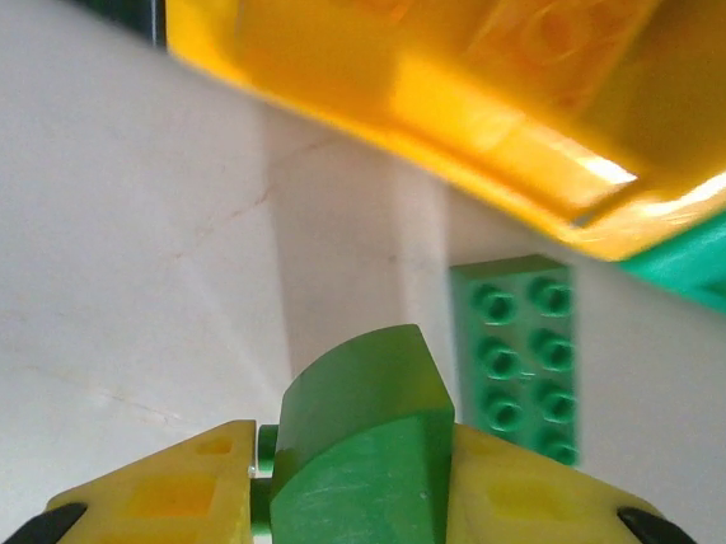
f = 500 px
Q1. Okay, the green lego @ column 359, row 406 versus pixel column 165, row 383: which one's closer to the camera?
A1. the green lego @ column 359, row 406

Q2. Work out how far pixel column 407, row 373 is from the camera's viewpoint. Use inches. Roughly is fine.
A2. approximately 3 in

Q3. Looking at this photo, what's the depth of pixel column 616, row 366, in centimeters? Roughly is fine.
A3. approximately 17 cm

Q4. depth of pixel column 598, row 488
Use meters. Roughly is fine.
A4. approximately 0.07 m

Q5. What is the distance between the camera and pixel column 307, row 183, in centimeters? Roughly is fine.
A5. approximately 15 cm

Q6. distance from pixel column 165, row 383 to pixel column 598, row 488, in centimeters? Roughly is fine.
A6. approximately 13 cm

